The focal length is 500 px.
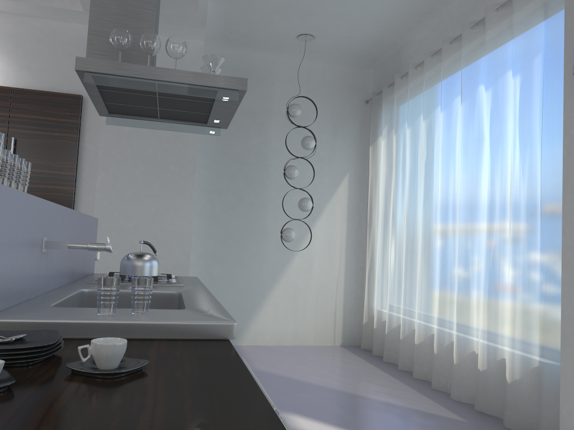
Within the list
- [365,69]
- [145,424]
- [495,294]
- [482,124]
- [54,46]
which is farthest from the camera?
[365,69]

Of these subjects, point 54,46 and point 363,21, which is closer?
point 54,46

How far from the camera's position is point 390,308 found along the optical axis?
524 cm

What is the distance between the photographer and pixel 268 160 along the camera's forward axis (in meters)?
6.01

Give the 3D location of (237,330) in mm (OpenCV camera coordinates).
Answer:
(-580, 1353, 5808)

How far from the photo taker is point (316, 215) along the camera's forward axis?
20.0 feet

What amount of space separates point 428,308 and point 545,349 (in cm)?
152

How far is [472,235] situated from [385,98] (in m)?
2.33

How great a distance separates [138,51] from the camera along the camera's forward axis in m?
2.95

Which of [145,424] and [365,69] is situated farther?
[365,69]

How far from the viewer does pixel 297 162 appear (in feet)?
20.0

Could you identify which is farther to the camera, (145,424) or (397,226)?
(397,226)

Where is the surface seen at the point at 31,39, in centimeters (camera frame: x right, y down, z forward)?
(-239, -165, 466)

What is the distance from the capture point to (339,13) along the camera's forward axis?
4922 millimetres

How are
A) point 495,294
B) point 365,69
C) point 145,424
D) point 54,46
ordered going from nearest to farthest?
point 145,424, point 495,294, point 54,46, point 365,69

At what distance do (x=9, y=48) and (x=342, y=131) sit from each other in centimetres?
369

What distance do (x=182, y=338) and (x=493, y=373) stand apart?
2866 millimetres

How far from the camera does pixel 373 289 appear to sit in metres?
5.81

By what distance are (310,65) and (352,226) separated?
208 cm

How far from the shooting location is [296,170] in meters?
5.33

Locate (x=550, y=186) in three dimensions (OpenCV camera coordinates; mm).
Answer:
(1667, -183, 3149)

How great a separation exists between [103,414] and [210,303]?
119 centimetres

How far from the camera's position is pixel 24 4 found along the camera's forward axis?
4.42m
